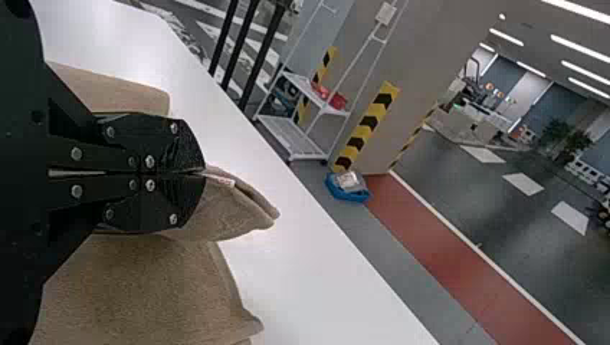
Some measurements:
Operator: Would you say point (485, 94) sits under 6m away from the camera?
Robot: No.
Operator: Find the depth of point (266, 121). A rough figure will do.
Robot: 2.5m.
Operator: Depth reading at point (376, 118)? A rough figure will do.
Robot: 2.3m.
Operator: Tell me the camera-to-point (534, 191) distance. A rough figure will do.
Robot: 6.2m.
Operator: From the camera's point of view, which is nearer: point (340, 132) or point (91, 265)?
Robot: Point (91, 265).
